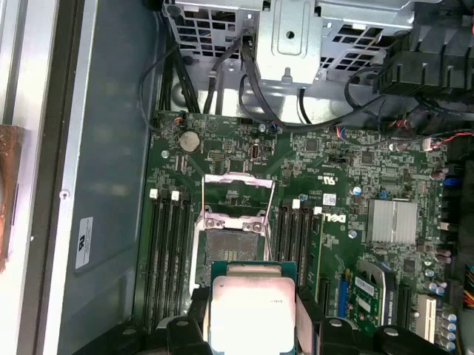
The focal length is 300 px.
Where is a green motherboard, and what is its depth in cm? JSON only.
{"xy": [328, 179], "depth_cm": 29.7}
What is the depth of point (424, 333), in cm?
28.1
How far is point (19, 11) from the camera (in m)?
0.316
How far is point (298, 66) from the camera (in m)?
0.218
